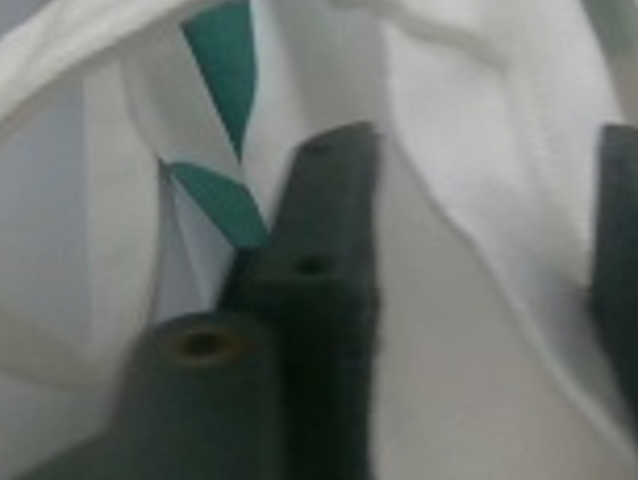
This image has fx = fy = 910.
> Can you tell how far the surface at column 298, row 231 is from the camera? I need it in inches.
3.3
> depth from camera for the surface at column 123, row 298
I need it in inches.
10.4
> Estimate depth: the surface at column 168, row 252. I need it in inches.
10.7
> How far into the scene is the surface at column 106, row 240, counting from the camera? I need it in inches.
10.8
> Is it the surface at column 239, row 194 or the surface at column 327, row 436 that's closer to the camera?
surface at column 327, row 436
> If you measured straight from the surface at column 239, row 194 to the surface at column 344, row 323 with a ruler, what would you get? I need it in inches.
7.1
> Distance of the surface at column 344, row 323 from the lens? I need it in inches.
3.0
